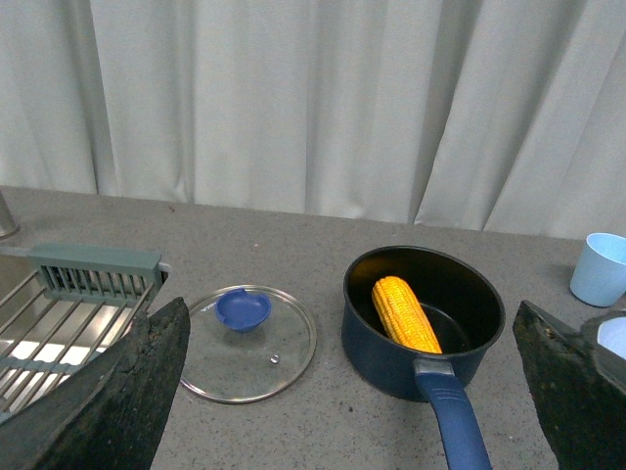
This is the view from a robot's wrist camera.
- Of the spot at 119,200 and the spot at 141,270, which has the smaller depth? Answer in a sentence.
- Between the spot at 119,200 and the spot at 141,270, the one more in the foreground is the spot at 141,270.
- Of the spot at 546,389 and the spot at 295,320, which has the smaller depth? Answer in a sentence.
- Between the spot at 546,389 and the spot at 295,320, the one more in the foreground is the spot at 546,389.
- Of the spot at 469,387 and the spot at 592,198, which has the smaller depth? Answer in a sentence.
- Between the spot at 469,387 and the spot at 592,198, the one more in the foreground is the spot at 469,387.
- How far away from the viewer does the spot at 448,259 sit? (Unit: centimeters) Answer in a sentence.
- Relative to the camera, the spot at 448,259 sits at a depth of 47.9 centimeters.
